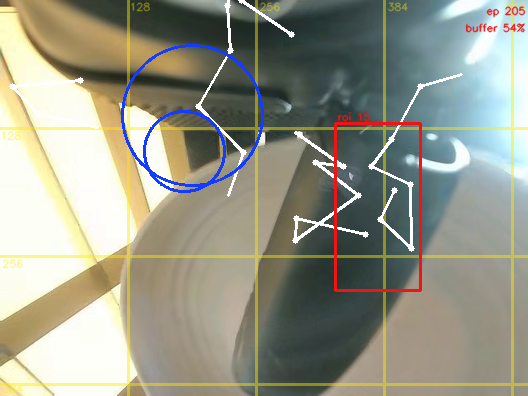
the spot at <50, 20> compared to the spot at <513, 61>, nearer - the spot at <50, 20>
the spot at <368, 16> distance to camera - 3.9 centimetres
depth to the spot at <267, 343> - 7.3 centimetres
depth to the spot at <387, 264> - 6.6 centimetres
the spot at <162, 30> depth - 3.8 centimetres
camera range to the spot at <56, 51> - 4.2 centimetres
